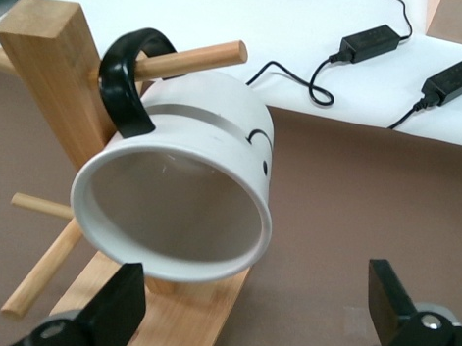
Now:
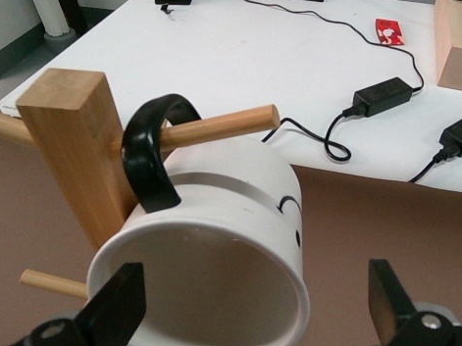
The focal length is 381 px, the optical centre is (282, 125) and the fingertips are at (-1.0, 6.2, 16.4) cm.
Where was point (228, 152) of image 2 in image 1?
[203, 87]
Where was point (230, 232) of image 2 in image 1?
[199, 157]
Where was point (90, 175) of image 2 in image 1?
[70, 103]
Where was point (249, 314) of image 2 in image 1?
[219, 234]
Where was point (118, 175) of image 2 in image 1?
[96, 104]
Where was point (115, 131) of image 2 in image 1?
[92, 61]
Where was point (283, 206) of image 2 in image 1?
[252, 138]
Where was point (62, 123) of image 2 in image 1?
[40, 50]
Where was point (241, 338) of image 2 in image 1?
[210, 253]
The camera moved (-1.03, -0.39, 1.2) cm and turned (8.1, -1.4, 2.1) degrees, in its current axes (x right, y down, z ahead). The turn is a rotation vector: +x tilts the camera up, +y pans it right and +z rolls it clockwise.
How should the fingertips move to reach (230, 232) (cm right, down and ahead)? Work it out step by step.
Match in image 1: (199, 157)
Lens distortion: small
With the camera's turn undone = (199, 157) rotated by (-8.1, 1.4, -2.1) degrees = (209, 215)
Shift in x = 209 - 230 = -21 px
Pixels from centre = 209 - 282 = -73 px
Depth = (focal length × move right - pixels from centre × move ahead) / shift = (381 × (-1.03) - (-73) × 1.2) / (-21) = (-392.43 - (-87.6)) / (-21) = -304.83 / (-21) = 14.5 cm
Right of the camera = (x - centre x) × depth / focal length = (230 - 282) × 14.5 / 381 = -2.0 cm
Down from the camera = (y - centre y) × depth / focal length = (232 - 125) × 14.5 / 381 = 4.1 cm
From the fingertips = (right, down, depth) - fingertips = (-2.0, 4.1, 14.5) - (-1.0, 6.2, 16.4) = (-1.0, -2.1, -1.9) cm
Between the fingers? no
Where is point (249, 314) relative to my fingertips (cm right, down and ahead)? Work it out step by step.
Match in image 1: (219, 234)
Lens distortion: small
With the camera's turn undone = (219, 234) rotated by (-8.1, 1.4, -2.1) degrees = (231, 297)
Shift in x = 231 - 249 = -18 px
Pixels from centre = 231 - 282 = -51 px
Depth = (focal length × move right - pixels from centre × move ahead) / shift = (381 × (-1.03) - (-51) × 1.2) / (-18) = (-392.43 - (-61.2)) / (-18) = -331.23 / (-18) = 18.4 cm
Right of the camera = (x - centre x) × depth / focal length = (249 - 282) × 18.4 / 381 = -1.6 cm
Down from the camera = (y - centre y) × depth / focal length = (314 - 125) × 18.4 / 381 = 9.1 cm
From the fingertips = (right, down, depth) - fingertips = (-1.6, 9.1, 18.4) - (-1.0, 6.2, 16.4) = (-0.6, 2.9, 2.0) cm
Between the fingers? no
